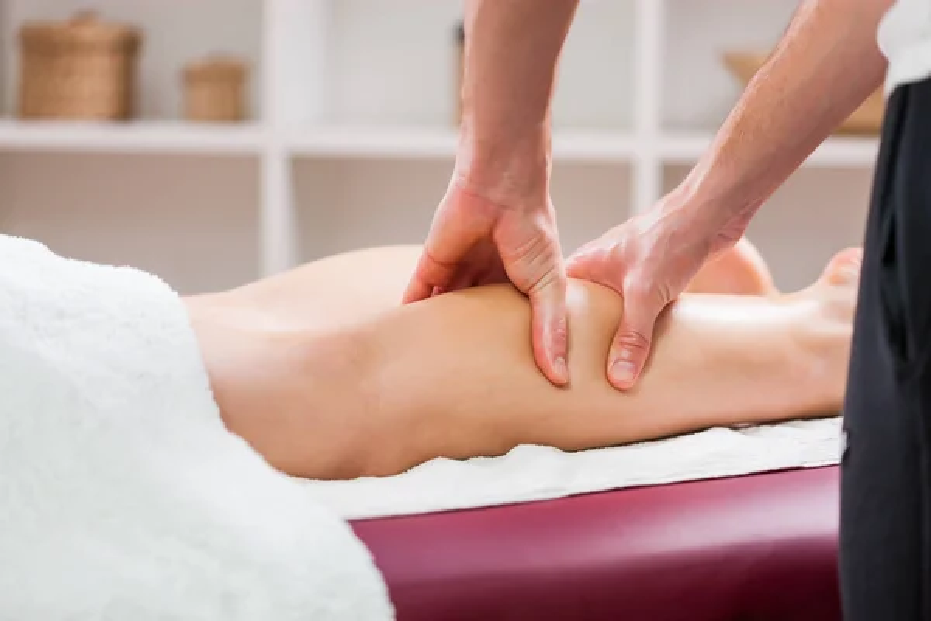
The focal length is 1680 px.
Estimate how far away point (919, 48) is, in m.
1.457
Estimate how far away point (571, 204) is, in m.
3.267
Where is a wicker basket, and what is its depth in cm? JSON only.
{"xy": [849, 126], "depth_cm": 296.7}
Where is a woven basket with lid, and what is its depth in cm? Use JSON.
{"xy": [78, 69], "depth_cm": 299.2}
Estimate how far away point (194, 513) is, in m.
1.622
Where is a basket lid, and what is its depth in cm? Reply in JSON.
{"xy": [79, 33], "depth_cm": 298.1}
